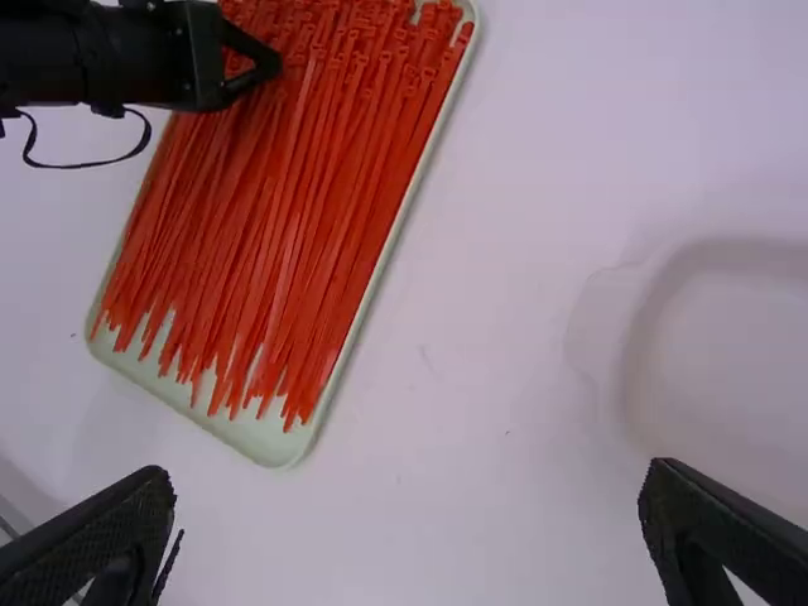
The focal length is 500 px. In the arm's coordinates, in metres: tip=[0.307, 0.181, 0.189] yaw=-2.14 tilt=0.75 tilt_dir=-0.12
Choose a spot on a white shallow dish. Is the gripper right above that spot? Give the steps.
White shallow dish: at (261, 441)
Going straight down, the gripper lands at: (549, 437)
Offset right in the image: about -0.208 m
Offset up in the image: about -0.005 m
Image right, in the arm's axes = (cos(yaw), sin(yaw)) = (cos(-2.14), sin(-2.14)) = (-0.539, -0.842)
Image up, in the arm's axes = (-sin(yaw), cos(yaw)) = (0.842, -0.539)
Move = offset right * image right + offset up * image up = -0.208 * (-0.539, -0.842) + (-0.005) * (0.842, -0.539) = (0.108, 0.178) m
Target = tip + move = (0.307, 0.181) + (0.108, 0.178) = (0.415, 0.359) m
Length of the move = sqrt(0.108^2 + 0.178^2) = 0.208 m
Lined up (within 0.02 m)? 0.208 >= 0.02, so no
